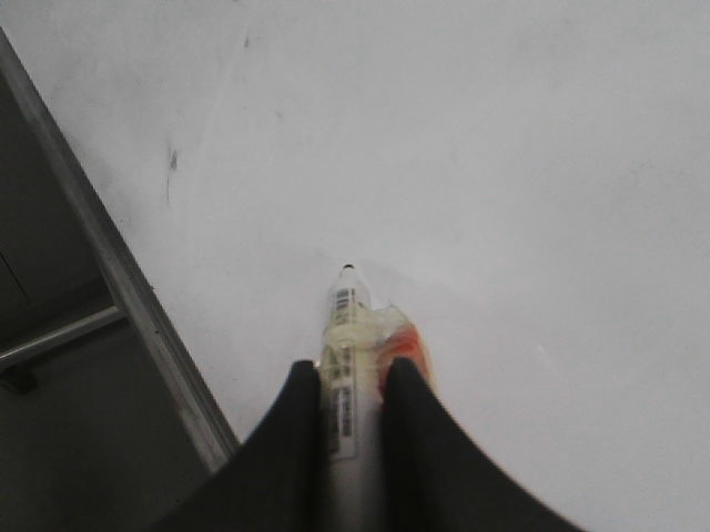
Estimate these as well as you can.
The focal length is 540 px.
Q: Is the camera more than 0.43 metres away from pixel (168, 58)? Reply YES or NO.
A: NO.
